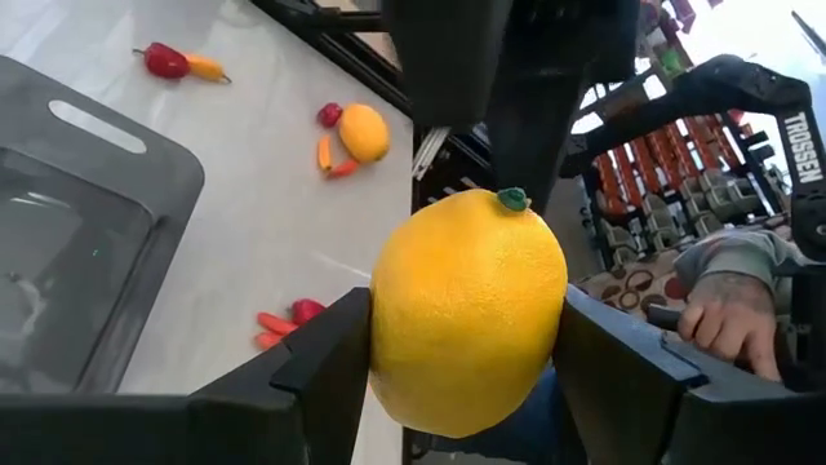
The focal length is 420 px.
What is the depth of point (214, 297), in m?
0.355
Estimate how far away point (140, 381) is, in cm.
29.6
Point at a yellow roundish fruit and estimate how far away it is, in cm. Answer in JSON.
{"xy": [467, 310], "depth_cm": 8.6}
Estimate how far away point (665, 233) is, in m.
2.938
